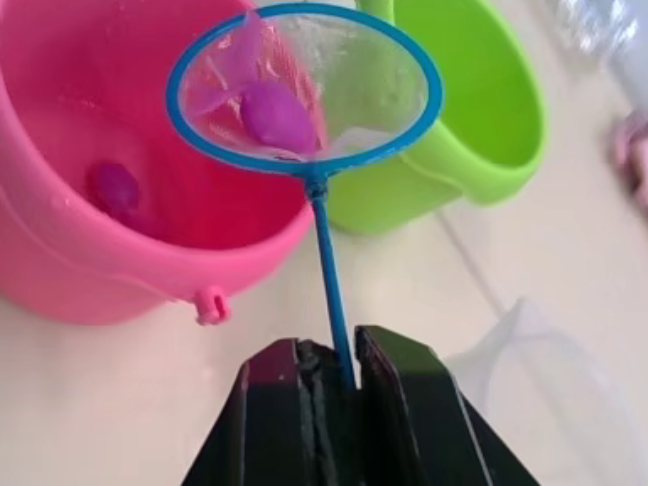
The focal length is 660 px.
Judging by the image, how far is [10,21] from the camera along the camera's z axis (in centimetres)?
19.5

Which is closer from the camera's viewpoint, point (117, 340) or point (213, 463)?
point (213, 463)

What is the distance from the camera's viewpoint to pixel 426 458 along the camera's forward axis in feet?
0.203

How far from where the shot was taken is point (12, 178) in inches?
6.64

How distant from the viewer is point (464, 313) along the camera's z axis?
41.1cm

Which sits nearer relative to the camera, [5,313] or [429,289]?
[5,313]

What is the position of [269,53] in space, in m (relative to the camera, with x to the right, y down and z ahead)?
(-0.016, -0.055, 0.198)

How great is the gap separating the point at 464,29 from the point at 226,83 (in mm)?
202

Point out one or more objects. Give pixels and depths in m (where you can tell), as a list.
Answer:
- pink fish (272, 110): 0.184 m
- net (304, 85)

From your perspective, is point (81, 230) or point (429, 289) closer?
point (81, 230)

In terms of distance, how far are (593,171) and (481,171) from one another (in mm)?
390

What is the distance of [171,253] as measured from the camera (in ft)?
0.594

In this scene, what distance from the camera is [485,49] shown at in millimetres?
356

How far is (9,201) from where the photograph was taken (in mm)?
174

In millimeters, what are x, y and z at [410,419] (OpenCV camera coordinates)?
(9, 18, 65)

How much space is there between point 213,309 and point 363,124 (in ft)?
0.216

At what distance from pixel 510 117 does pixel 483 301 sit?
5.02 inches

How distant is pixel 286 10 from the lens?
0.213 m
